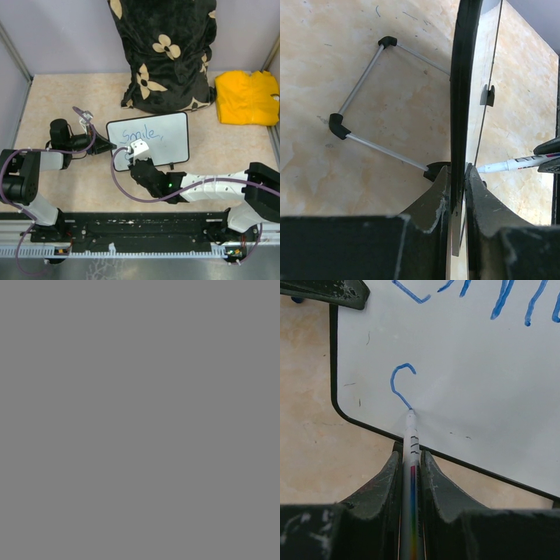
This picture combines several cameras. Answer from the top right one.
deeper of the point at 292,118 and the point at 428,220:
The point at 292,118
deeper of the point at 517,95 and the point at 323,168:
The point at 517,95
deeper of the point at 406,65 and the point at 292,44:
The point at 406,65
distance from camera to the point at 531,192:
34.2 cm
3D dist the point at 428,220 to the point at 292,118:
19.2 cm
